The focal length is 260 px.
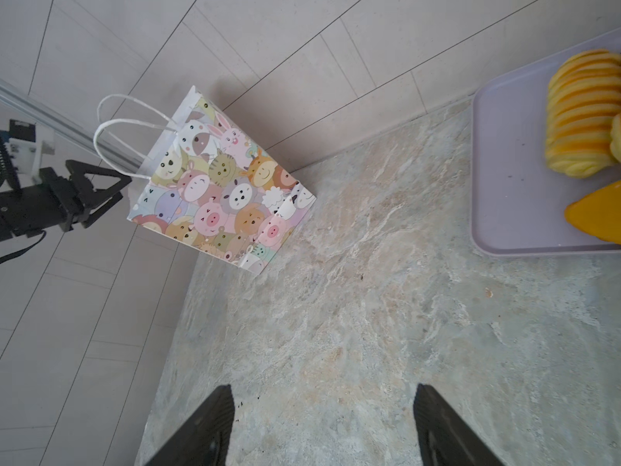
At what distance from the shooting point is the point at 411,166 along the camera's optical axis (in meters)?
0.446

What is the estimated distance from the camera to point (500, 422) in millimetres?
244

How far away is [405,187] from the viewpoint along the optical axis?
17.13 inches

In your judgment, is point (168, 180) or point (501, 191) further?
point (168, 180)

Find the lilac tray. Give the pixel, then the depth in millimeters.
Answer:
[506, 181], 337 millimeters

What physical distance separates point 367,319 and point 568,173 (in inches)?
11.47

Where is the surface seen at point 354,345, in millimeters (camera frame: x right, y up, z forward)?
(65, -159, 378)

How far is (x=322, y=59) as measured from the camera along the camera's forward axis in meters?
0.455

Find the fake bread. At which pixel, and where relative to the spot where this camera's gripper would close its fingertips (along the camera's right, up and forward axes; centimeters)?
(587,117), offset (29.5, 17.3, 18.8)

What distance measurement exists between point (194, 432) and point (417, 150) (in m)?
0.477

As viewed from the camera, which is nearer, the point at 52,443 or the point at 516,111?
the point at 516,111

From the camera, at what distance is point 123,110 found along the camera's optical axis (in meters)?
0.630

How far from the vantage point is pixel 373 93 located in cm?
48.8

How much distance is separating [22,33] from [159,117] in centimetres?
22.0

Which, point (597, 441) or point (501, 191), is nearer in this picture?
point (597, 441)

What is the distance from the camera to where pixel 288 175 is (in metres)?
0.522

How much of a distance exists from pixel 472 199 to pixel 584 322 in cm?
17.4

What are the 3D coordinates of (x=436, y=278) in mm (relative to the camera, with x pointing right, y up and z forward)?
(170, -59, 342)

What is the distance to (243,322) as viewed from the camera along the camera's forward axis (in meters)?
0.567
